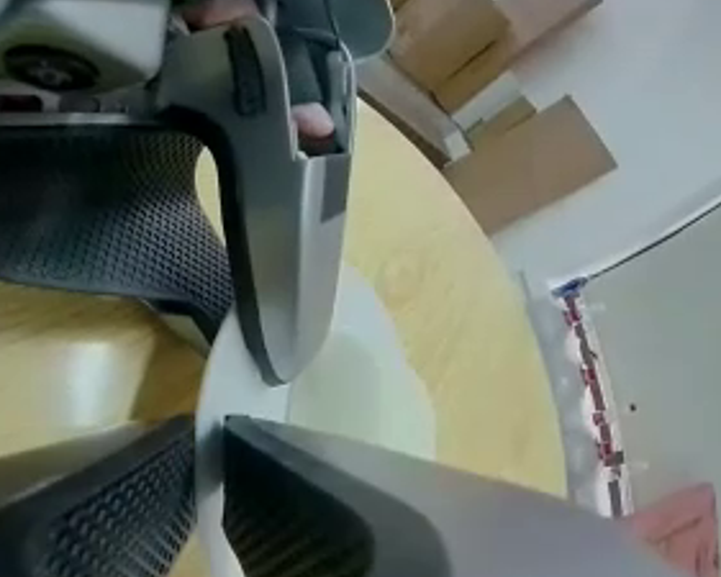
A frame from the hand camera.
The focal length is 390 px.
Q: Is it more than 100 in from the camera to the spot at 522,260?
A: No
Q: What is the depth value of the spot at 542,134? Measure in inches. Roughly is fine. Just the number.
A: 89
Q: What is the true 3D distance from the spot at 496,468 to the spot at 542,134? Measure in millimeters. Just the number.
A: 2409
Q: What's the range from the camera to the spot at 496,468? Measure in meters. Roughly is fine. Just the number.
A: 0.29
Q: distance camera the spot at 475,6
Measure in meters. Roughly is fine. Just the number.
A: 2.05
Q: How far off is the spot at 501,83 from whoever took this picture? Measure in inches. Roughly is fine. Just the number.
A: 94
